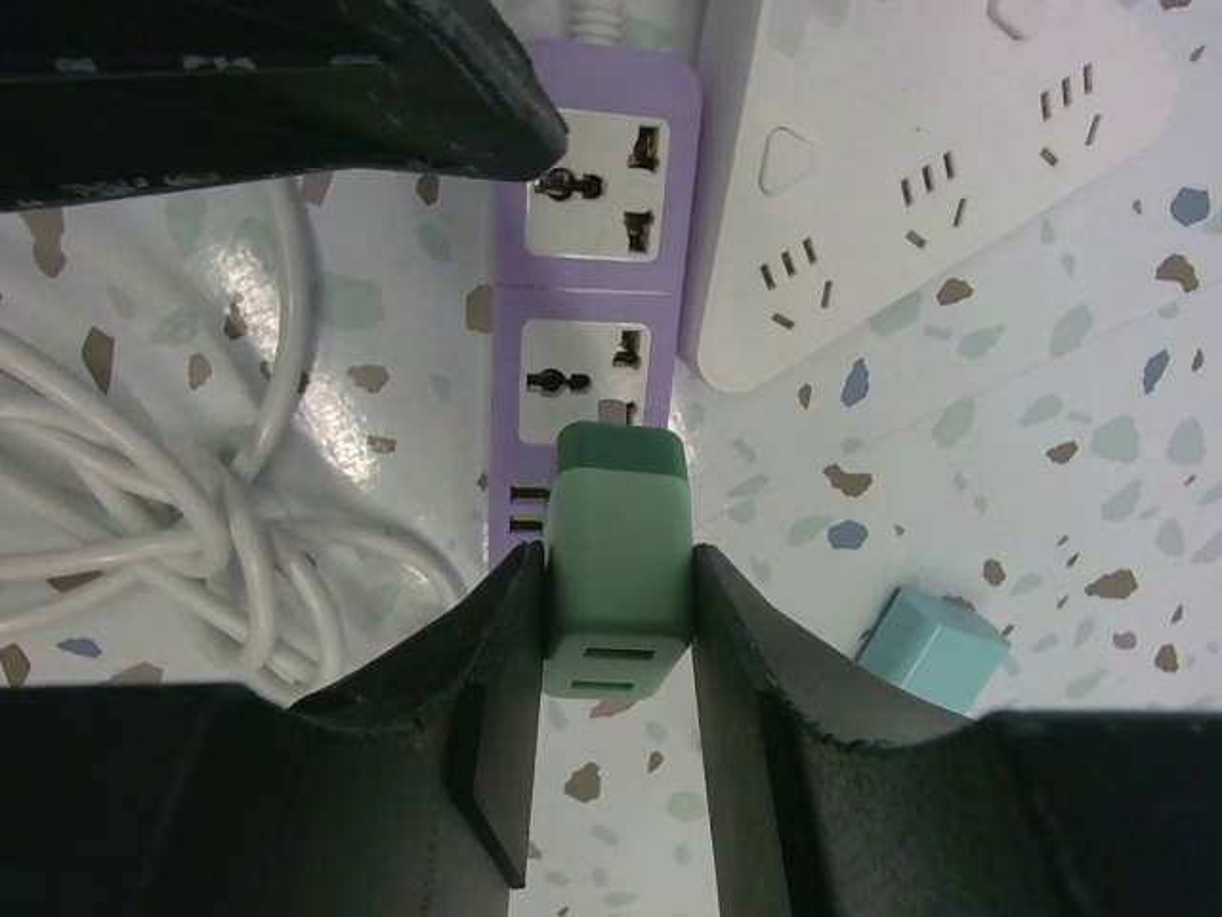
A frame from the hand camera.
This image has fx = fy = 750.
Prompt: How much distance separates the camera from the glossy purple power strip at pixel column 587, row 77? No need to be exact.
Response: 17 centimetres

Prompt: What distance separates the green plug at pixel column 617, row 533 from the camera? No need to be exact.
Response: 14 centimetres

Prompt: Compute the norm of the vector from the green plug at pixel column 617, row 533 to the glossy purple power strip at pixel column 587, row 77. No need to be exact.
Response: 11 centimetres

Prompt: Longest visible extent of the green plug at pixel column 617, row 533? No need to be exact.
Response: 5 centimetres

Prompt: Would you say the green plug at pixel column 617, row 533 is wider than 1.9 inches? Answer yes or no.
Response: no

